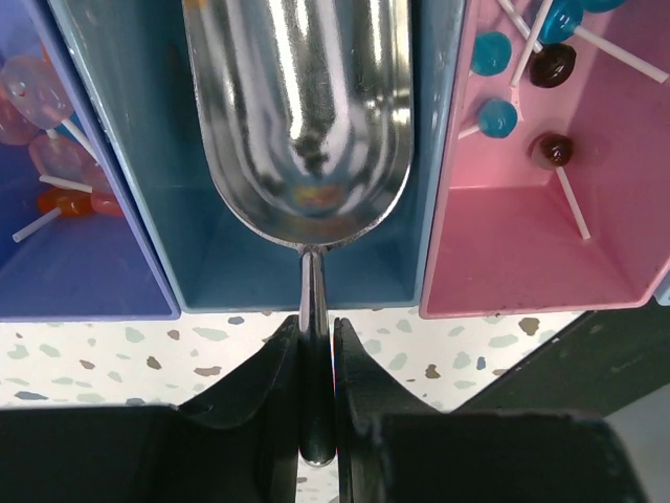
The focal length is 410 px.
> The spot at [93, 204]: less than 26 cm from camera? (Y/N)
Y
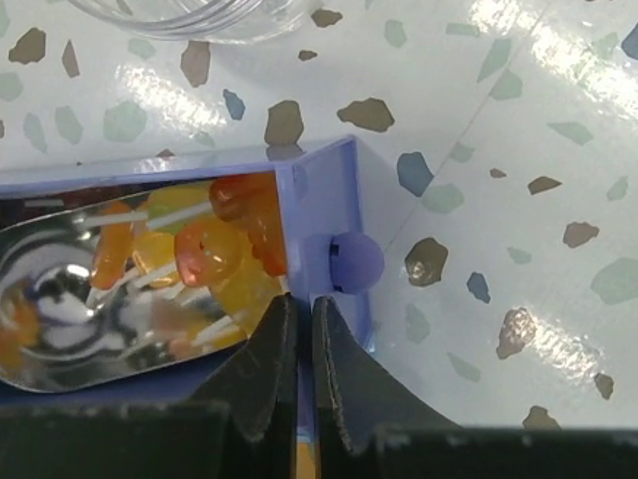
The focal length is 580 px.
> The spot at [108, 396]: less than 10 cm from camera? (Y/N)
N
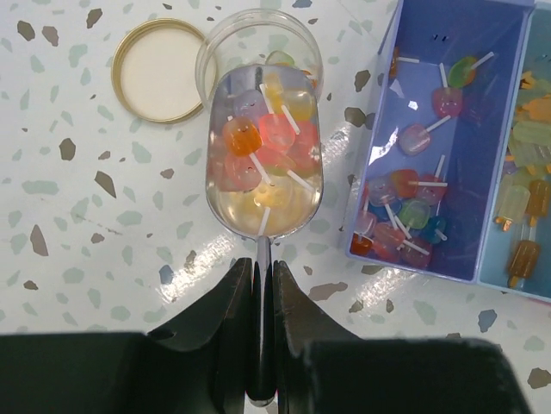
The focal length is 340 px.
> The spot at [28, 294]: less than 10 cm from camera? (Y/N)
N
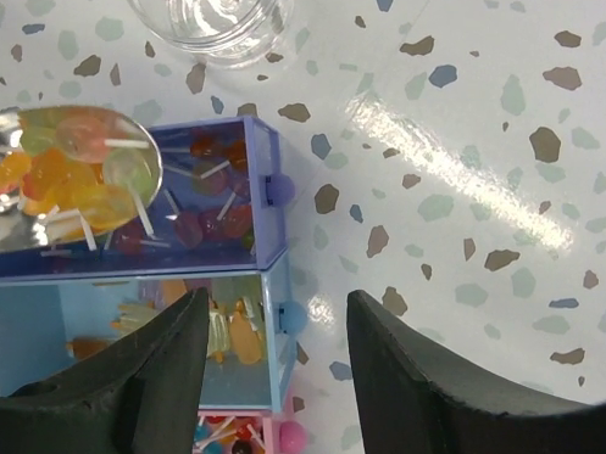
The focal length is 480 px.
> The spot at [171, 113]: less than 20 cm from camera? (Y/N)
N
